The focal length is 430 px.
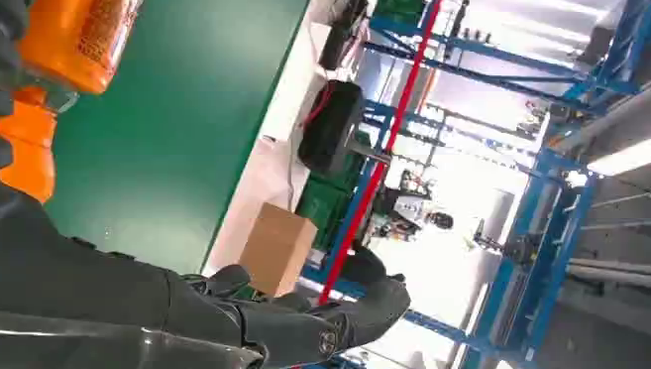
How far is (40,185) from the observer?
31.6 centimetres

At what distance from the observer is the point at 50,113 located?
1.062ft

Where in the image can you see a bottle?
(85,23)

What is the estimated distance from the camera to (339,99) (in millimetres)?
1224

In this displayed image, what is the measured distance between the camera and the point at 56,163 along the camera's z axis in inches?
16.17

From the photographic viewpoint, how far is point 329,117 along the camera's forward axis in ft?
3.969
